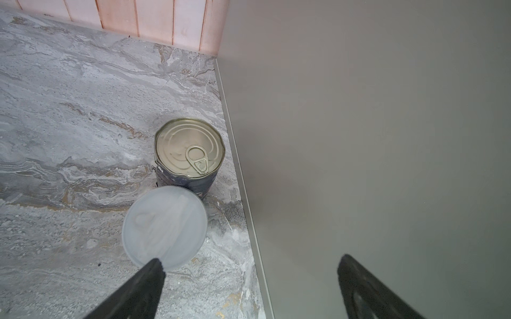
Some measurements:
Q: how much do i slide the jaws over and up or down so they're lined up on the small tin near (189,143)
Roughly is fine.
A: left 7 cm, then up 2 cm
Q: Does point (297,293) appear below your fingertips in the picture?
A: yes
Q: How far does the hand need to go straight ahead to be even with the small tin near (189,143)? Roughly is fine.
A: about 13 cm
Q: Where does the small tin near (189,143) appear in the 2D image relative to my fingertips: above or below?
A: above
